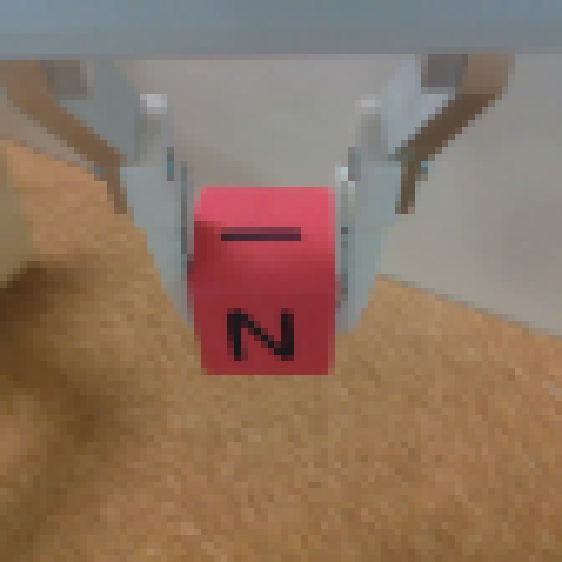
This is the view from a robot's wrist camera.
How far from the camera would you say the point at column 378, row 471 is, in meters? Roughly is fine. 0.34 m
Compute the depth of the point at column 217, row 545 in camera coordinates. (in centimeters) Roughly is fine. 32 cm
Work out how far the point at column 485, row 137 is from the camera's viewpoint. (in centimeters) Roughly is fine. 33 cm
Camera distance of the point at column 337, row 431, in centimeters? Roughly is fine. 36 cm
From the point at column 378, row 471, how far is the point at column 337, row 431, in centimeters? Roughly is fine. 3 cm
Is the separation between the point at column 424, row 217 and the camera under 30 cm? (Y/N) N
